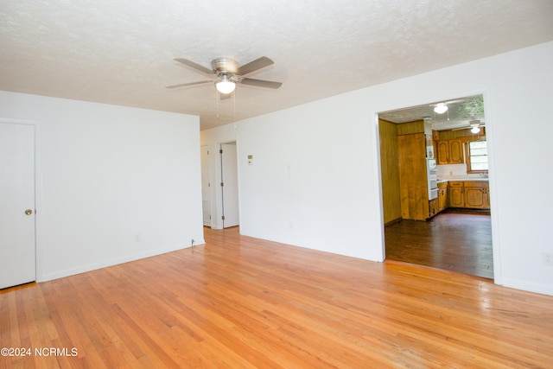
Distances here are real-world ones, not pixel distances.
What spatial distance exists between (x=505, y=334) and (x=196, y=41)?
3.47 metres

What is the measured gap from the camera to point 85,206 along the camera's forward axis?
12.8 feet

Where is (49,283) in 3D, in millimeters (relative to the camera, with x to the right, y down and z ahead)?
(-2970, 1301, 3471)

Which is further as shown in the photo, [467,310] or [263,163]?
[263,163]

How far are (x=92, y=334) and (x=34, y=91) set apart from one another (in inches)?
122

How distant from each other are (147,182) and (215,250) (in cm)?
166

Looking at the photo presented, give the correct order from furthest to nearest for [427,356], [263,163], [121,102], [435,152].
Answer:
[435,152], [263,163], [121,102], [427,356]

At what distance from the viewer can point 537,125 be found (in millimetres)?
2664

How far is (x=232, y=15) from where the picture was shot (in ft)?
6.53

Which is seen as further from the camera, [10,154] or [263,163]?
[263,163]

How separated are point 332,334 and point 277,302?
2.33 ft

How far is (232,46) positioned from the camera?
7.97 feet

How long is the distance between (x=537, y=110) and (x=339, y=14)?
2296 millimetres

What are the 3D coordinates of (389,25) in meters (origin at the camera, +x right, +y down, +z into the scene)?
(0.94, -1.32, 2.20)

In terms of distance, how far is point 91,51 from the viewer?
2438mm

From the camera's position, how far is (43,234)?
3590 mm

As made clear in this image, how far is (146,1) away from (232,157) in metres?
5.00

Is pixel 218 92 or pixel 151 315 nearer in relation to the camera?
pixel 151 315

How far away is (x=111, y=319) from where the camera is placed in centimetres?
251

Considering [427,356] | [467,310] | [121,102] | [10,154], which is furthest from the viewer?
[121,102]

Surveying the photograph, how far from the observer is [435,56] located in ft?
9.30

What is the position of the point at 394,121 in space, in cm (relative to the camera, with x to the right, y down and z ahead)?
(290, -155, 652)

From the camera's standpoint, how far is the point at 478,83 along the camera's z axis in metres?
2.97
